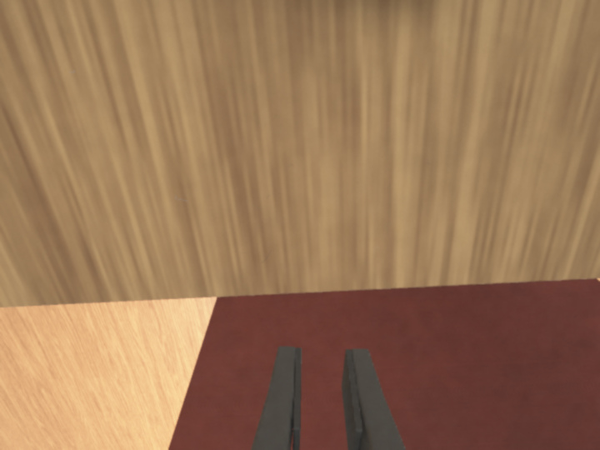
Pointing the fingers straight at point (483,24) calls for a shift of 2 inches right and 4 inches up.
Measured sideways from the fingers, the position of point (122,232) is 4 inches left.
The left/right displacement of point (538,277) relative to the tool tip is 4 inches right.
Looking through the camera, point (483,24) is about 6 inches away.
